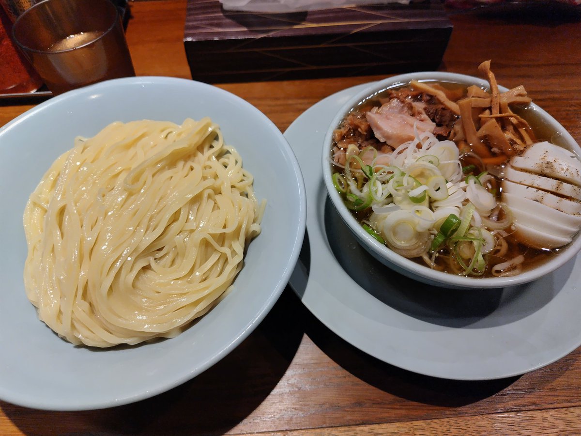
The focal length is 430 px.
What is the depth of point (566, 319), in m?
0.292
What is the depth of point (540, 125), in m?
0.340
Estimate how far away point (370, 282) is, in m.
0.328
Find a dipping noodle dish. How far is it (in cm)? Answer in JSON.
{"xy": [139, 230], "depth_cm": 29.3}
